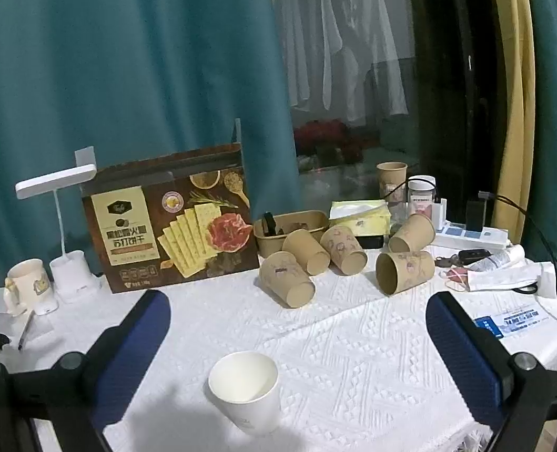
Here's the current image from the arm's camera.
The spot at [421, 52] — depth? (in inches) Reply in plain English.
Close to 43.6 inches.
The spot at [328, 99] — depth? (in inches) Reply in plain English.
Close to 45.4 inches.
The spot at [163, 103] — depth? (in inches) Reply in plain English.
Close to 25.1 inches.
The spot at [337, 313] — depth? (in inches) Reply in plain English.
Close to 19.5 inches.
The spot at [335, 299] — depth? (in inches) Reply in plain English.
Close to 21.1 inches.
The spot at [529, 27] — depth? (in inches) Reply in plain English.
Close to 24.5 inches.
